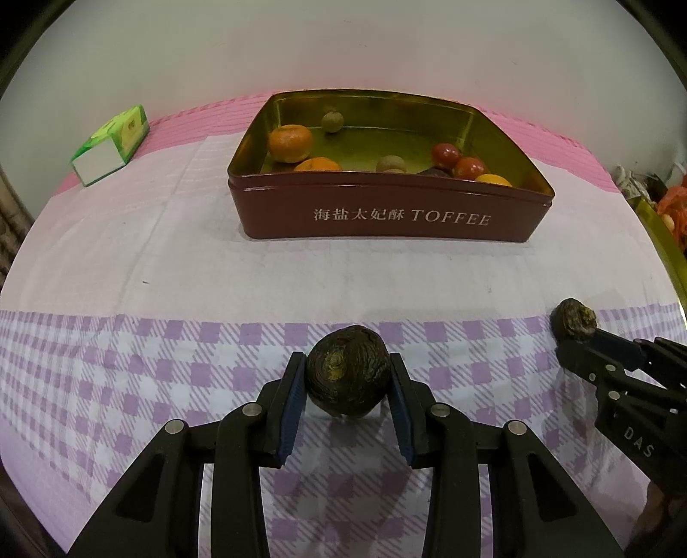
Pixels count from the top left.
(1) How far apart, point to point, are the dark wrinkled fruit seen at (346,369) and pixel (303,435), in centimetres? Number only.
Solution: 4.5
(2) What's the depth to the tin seen at (387,214), in centimetres? Number only.
Solution: 16.0
